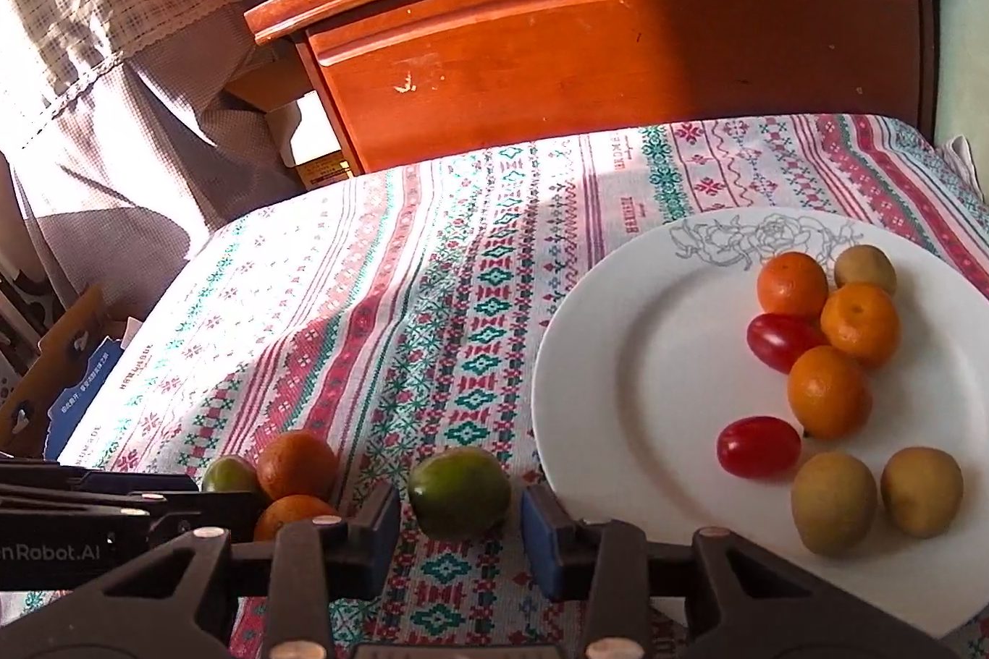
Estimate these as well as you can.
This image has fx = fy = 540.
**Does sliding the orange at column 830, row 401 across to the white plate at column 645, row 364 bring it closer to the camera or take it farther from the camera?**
Farther.

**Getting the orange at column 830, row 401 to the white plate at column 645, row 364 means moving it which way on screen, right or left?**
Left.

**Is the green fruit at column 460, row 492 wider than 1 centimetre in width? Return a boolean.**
True

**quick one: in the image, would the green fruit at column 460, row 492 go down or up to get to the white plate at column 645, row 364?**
Up.

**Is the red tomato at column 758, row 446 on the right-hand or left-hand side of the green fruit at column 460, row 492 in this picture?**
Right.

